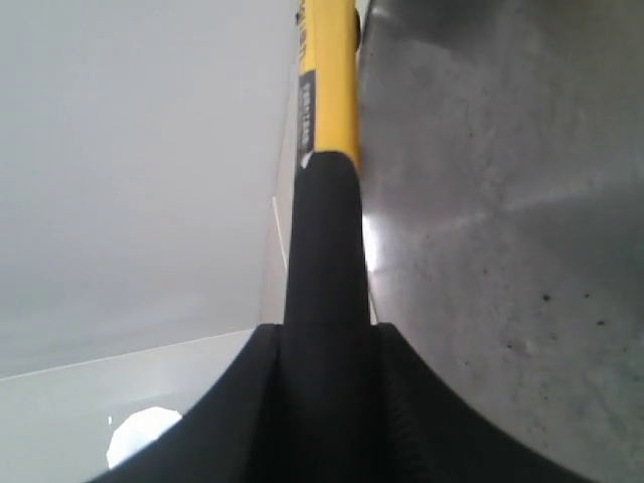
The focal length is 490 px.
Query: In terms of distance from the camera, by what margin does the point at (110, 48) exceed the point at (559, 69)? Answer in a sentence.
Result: Behind the point at (559, 69), at a greater camera distance, sits the point at (110, 48), by 28.2cm.
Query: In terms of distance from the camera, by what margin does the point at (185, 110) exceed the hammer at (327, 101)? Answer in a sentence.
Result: Behind the hammer at (327, 101), at a greater camera distance, sits the point at (185, 110), by 38.3cm.
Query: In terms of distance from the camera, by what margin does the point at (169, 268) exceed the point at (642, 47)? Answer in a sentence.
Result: Behind the point at (642, 47), at a greater camera distance, sits the point at (169, 268), by 86.7cm.
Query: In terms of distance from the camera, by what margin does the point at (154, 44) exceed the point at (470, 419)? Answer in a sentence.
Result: Behind the point at (470, 419), at a greater camera distance, sits the point at (154, 44), by 33.1cm.
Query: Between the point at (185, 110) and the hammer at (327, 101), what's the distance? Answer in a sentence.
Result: The point at (185, 110) and the hammer at (327, 101) sit about 41.6cm from each other.
